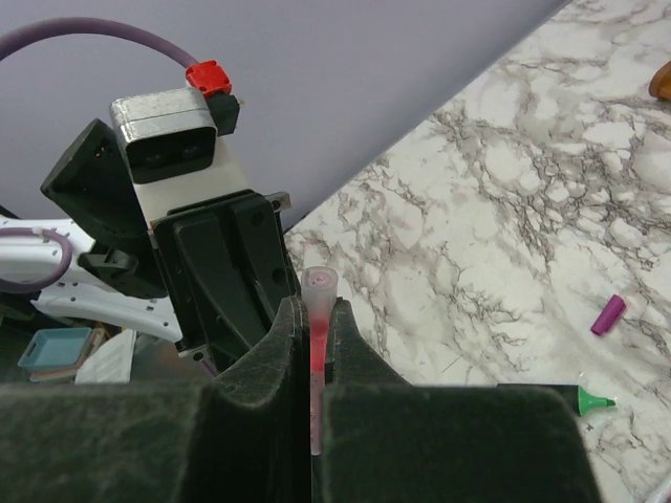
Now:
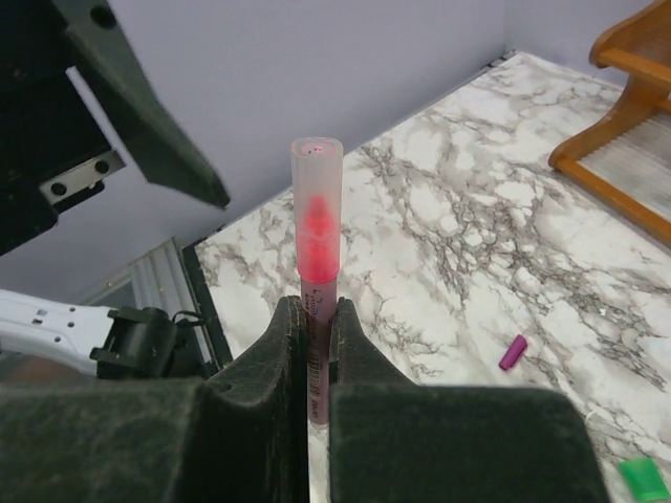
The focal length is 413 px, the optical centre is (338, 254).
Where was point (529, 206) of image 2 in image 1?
[627, 148]
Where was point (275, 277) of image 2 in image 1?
[354, 256]
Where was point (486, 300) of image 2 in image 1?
[576, 259]
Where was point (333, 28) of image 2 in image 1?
out of view
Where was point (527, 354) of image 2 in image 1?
[627, 316]
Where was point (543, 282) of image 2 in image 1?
[646, 233]
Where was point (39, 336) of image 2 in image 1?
[151, 321]
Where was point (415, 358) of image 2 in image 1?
[496, 328]
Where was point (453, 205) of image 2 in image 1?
[534, 160]
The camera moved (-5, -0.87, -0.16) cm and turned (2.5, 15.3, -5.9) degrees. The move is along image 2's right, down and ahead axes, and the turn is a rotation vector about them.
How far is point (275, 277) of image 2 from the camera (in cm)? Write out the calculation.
In image 1: (354, 256)
Lens distortion: small
Corrected for the turn = (354, 256) rotated by (-2.5, -15.3, 5.9) degrees = (241, 270)
Disparity in x = 241 - 275 = -34 px
Pixels from centre = 241 - 338 = -97 px
Depth = (focal length · move right - pixels from centre · move ahead) / disparity = (413 · (-5) - (-97) · (-0.16)) / (-34) = (-2065 - 15.52) / (-34) = -2080.52 / (-34) = 61.2 cm
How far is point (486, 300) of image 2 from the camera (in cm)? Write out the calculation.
In image 1: (576, 259)
Lens distortion: small
Corrected for the turn = (576, 259) rotated by (-2.5, -15.3, 5.9) degrees = (444, 292)
Disparity in x = 444 - 486 = -42 px
Pixels from centre = 444 - 338 = 106 px
Depth = (focal length · move right - pixels from centre · move ahead) / disparity = (413 · (-5) - 106 · (-0.16)) / (-42) = (-2065 - (-16.96)) / (-42) = -2048.04 / (-42) = 48.8 cm
